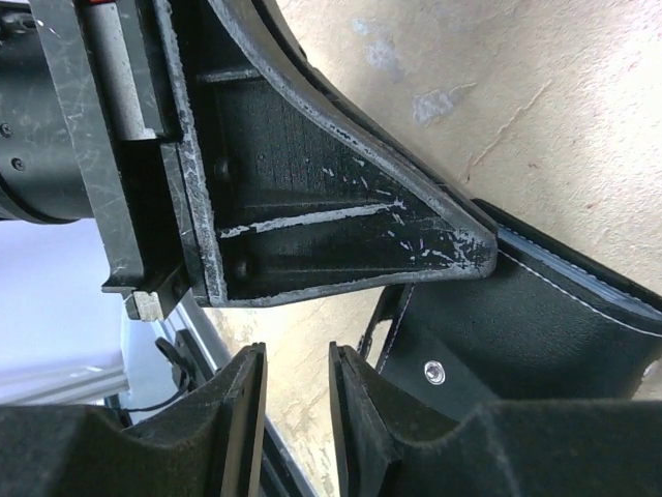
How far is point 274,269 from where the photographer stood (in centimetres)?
13.3

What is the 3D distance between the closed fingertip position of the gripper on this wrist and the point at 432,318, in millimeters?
52

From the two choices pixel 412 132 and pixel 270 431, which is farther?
pixel 270 431

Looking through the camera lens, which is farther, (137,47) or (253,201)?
(253,201)

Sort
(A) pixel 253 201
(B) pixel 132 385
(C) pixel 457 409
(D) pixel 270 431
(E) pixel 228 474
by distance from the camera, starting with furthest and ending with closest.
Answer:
(B) pixel 132 385, (D) pixel 270 431, (C) pixel 457 409, (A) pixel 253 201, (E) pixel 228 474

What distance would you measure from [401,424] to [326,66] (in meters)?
0.19

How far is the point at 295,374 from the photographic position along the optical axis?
0.29 m

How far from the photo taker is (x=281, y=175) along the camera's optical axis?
12.3cm

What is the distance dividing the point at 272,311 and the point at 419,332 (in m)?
0.15

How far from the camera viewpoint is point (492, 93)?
6.23 inches

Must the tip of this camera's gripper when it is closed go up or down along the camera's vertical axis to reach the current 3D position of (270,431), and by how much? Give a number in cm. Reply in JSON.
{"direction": "down", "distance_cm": 9.9}

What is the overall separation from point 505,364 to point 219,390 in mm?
91

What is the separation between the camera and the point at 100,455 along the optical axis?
0.117ft

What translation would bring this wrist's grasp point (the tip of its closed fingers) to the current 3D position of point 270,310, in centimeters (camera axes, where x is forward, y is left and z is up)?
(15.9, 3.0, -0.4)

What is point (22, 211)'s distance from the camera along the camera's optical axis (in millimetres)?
128

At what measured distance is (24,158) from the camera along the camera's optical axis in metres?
0.12

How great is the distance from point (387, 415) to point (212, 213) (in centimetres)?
6.6

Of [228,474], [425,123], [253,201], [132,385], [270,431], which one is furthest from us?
[132,385]

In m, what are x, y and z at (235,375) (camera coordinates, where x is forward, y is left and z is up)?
(0.107, 0.023, -0.031)

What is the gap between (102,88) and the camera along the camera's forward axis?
0.10 m

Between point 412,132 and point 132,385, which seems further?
point 132,385

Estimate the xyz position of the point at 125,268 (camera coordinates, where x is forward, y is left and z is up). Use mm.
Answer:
(113, 53, -5)

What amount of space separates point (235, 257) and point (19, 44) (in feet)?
0.27

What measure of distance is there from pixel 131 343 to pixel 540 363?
0.59 meters

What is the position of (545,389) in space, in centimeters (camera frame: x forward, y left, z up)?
(13.4, -6.3, -4.1)

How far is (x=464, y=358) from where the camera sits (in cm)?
15.4

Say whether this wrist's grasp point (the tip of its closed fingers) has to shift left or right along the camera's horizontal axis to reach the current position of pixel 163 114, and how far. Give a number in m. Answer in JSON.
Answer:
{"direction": "left", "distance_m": 0.027}
